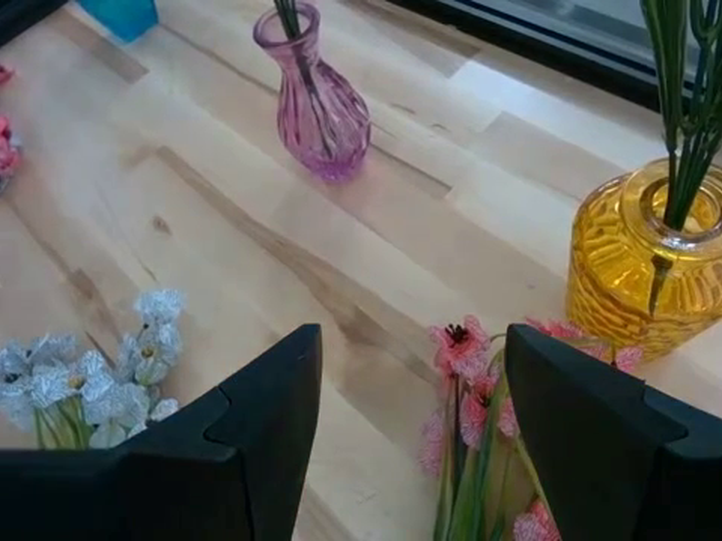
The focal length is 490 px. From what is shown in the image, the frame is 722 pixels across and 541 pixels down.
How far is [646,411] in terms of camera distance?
0.218 ft

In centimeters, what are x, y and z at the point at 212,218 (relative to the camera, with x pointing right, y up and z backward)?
(-10.5, 3.7, -35.2)

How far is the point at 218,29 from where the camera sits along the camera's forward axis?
1.524 feet

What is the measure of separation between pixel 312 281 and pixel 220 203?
10.3cm

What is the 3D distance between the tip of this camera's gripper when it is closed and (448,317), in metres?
0.172

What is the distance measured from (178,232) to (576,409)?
325 mm

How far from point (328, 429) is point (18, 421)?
7.08 inches

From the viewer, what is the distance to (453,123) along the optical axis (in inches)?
13.60

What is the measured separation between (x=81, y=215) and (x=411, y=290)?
268mm

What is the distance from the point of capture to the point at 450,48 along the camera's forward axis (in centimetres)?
38.3

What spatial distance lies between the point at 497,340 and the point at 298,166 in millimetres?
191

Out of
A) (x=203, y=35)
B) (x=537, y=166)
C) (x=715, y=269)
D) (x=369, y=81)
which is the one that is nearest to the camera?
(x=715, y=269)

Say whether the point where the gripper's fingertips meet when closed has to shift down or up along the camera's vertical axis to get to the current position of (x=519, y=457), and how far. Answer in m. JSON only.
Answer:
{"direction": "down", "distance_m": 0.061}

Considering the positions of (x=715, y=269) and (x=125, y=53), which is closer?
(x=715, y=269)

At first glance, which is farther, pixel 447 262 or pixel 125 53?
pixel 125 53

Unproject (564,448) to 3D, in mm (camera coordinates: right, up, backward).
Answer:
(34, -30, -81)

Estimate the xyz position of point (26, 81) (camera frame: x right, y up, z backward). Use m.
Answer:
(-0.334, 0.189, -0.493)

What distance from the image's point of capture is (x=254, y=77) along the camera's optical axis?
1.373 feet

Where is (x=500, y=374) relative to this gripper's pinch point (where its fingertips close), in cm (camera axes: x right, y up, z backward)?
(4.5, -2.7, -9.8)

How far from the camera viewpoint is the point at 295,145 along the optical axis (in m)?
0.309

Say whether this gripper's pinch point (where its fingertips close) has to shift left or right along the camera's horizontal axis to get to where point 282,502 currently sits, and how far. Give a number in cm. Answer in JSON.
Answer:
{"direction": "left", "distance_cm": 2.7}

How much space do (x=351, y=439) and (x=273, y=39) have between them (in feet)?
0.714

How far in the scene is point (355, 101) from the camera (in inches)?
12.10

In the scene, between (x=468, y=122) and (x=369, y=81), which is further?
(x=369, y=81)

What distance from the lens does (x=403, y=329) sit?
10.98 inches

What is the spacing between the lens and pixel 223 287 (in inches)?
12.63

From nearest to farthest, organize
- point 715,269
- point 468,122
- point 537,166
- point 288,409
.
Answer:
point 288,409, point 715,269, point 537,166, point 468,122
